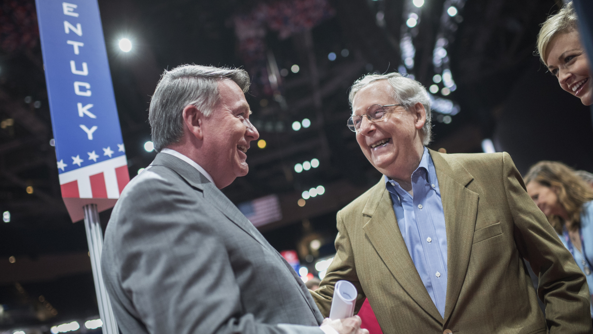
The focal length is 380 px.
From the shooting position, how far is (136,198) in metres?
1.00

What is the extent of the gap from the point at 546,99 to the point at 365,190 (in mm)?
6415

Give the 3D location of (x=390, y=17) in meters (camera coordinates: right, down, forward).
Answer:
(1.54, -2.45, 6.15)

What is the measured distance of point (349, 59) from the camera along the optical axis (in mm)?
7594

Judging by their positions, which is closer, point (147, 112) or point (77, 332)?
point (147, 112)

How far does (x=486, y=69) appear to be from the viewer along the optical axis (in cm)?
795

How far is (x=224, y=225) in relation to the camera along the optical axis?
3.55 feet

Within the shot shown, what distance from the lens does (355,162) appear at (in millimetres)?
10523

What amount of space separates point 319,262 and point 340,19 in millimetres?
11263

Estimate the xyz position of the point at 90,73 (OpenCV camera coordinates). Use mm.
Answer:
(-1153, -522, 2104)

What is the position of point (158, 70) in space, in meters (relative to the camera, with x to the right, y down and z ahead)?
(-1.89, -1.32, 5.15)

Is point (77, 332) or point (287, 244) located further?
point (287, 244)

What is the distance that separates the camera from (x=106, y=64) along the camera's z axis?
217cm

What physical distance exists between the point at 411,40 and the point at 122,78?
4.84 meters

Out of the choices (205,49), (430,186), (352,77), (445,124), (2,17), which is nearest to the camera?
(430,186)

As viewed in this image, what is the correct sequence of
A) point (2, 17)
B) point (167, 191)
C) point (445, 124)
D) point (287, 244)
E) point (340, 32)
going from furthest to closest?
point (287, 244), point (445, 124), point (340, 32), point (2, 17), point (167, 191)

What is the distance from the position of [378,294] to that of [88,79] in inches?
74.2

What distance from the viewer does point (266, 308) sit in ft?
3.53

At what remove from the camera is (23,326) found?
9844mm

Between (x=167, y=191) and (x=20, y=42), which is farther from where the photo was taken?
(x=20, y=42)

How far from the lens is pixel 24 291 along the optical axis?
9352 millimetres

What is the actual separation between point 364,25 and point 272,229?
372 inches

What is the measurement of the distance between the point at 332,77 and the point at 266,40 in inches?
86.9
